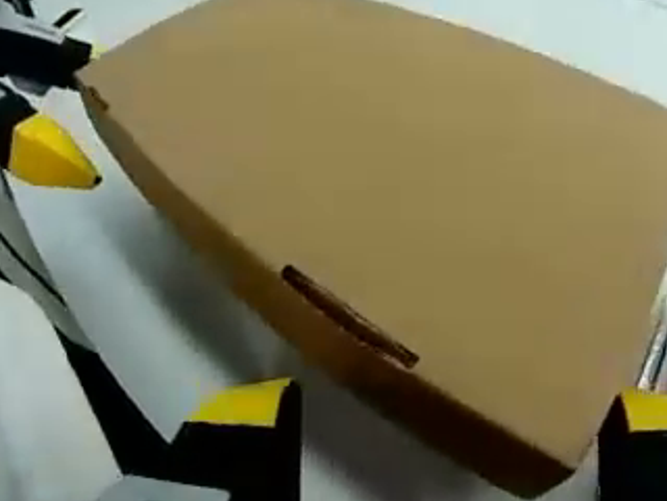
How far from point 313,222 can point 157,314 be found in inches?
6.88

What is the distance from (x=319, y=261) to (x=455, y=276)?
36 mm

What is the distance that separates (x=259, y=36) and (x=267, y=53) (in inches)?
0.86

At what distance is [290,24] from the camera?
8.30 inches

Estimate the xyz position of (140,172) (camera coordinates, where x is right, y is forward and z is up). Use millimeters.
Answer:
(-87, 180, 31)

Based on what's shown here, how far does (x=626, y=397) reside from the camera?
3.31 inches

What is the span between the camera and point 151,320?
0.256 metres

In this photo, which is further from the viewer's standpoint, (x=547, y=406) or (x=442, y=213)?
(x=442, y=213)

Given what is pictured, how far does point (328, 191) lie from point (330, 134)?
0.027 metres

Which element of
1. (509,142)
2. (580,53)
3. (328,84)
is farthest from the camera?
(580,53)

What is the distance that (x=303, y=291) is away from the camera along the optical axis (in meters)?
0.116

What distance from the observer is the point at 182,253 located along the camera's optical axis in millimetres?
277

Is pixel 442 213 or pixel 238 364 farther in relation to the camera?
pixel 238 364

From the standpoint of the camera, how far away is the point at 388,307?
10.6 centimetres

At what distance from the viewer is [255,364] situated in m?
0.227

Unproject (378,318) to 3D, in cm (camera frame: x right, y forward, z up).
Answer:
(1.0, 10.5, -1.6)

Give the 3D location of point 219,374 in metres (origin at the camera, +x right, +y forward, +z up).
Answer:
(-0.063, 0.228, -0.067)

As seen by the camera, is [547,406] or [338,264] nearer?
[547,406]

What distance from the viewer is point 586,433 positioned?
76 mm

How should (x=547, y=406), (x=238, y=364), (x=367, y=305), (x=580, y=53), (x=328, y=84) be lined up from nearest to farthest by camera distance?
1. (x=547, y=406)
2. (x=367, y=305)
3. (x=328, y=84)
4. (x=238, y=364)
5. (x=580, y=53)

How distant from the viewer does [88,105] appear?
0.216m

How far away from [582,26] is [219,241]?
0.382m

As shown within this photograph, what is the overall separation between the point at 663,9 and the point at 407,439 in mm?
489
